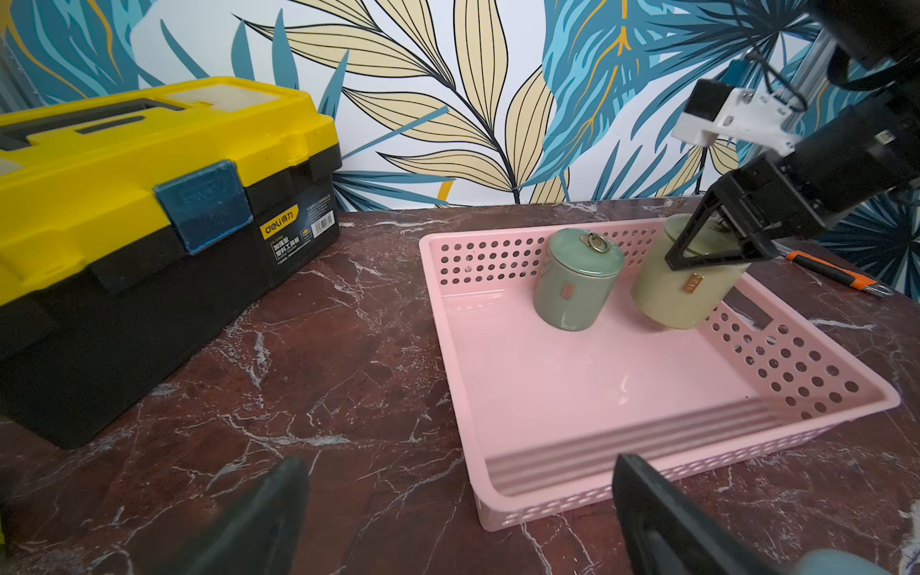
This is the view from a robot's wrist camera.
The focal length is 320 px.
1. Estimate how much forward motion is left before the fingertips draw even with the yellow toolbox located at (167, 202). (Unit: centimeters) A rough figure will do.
around 19 centimetres
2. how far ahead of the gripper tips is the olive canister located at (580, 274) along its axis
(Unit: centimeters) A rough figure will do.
around 23 centimetres
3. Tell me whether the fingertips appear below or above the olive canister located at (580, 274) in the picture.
below
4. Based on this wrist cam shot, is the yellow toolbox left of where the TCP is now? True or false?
true
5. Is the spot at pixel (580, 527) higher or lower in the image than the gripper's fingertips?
lower
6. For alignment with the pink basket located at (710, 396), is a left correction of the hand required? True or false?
false
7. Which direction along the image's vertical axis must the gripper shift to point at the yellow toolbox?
up
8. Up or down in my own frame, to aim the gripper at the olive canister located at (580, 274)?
down
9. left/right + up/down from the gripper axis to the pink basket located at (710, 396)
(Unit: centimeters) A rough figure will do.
right by 26 centimetres, down by 16 centimetres
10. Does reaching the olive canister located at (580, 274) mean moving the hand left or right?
right
